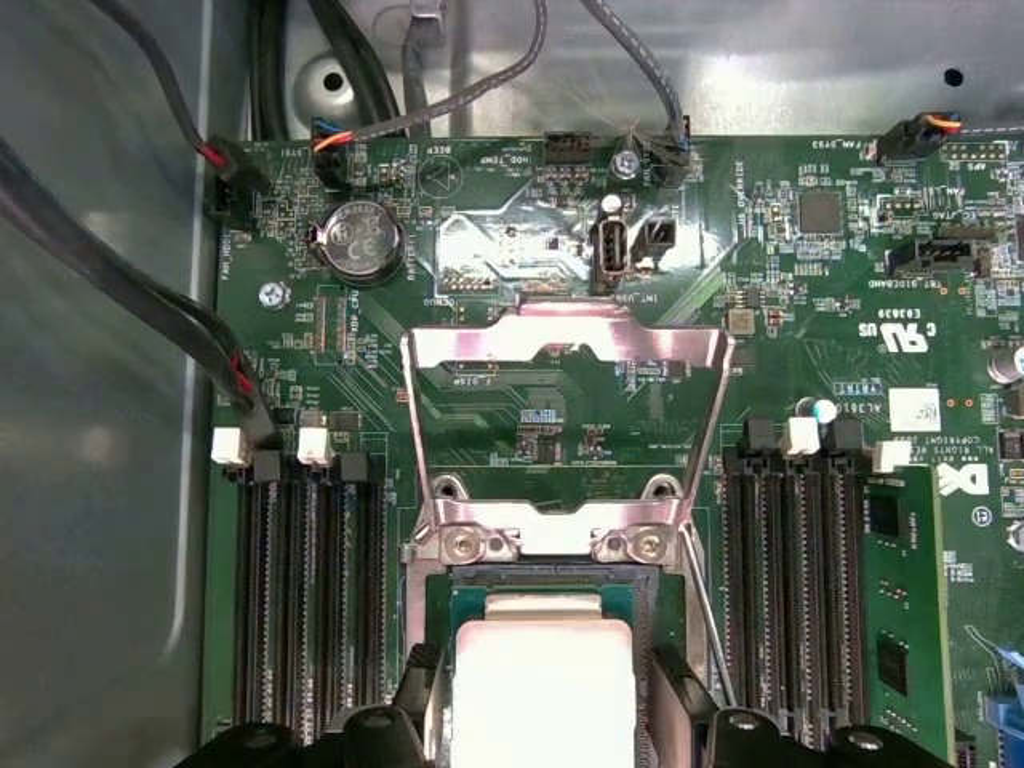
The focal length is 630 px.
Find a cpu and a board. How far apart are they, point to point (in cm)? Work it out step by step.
Cpu: at (544, 688), depth: about 14.3 cm
Board: at (767, 320), depth: about 16.7 cm
Difference in the image plane: about 10.5 cm
Depth difference = 16.7 - 14.3 = 2.4 cm
Total distance = sqrt(difference in the image plane^2 + depth difference^2) = sqrt(10.5^2 + 2.4^2) = 10.8 cm
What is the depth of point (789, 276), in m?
0.168
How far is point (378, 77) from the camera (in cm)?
18.7
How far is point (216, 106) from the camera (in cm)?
17.5
